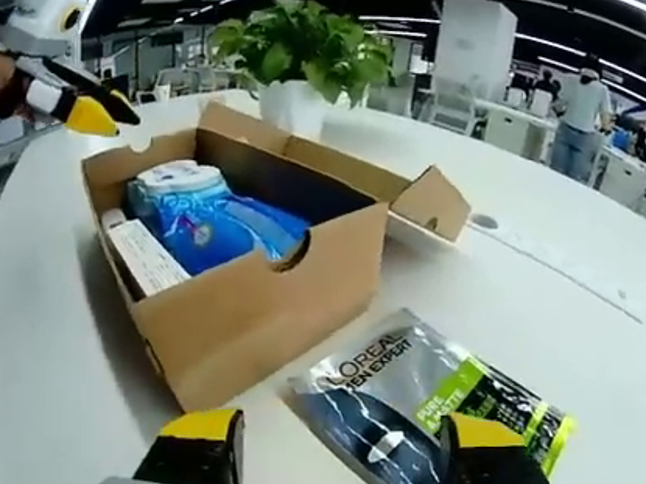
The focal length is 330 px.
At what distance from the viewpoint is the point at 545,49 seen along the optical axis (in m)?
4.291

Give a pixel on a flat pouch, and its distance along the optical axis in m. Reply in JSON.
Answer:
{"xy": [428, 406], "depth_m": 0.168}

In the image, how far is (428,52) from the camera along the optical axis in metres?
4.965

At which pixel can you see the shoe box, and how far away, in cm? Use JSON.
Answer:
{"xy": [235, 273], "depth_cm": 13.7}

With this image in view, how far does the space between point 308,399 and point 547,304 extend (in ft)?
0.792

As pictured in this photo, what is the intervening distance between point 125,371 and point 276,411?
106mm

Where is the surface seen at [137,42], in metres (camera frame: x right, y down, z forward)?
(-3.568, -3.844, 4.700)

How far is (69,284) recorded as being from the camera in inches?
9.59

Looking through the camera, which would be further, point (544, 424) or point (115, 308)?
point (115, 308)

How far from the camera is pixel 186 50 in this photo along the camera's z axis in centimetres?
525.8

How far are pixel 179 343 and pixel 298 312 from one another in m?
0.071

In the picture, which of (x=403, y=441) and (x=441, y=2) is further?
(x=441, y=2)

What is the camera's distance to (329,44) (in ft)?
1.798

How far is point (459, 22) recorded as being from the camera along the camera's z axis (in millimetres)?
4155

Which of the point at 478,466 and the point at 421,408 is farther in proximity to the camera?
the point at 421,408

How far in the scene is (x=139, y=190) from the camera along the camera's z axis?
0.291 m

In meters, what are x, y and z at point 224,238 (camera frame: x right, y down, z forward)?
(-0.066, -0.002, 0.214)

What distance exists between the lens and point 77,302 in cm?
22.5

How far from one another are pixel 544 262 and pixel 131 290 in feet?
1.317
